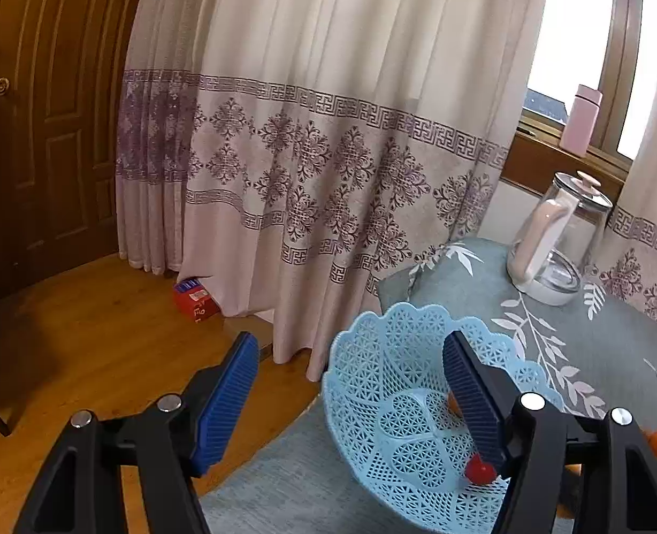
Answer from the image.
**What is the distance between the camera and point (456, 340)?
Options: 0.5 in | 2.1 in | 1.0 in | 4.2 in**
4.2 in

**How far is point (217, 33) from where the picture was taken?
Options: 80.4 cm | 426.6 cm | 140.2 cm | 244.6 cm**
80.4 cm

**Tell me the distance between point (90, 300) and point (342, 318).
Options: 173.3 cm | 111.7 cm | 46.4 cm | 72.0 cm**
111.7 cm

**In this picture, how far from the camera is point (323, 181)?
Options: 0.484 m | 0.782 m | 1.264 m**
0.782 m

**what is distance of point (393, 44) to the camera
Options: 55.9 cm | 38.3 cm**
55.9 cm

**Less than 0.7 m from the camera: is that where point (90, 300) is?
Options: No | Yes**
No

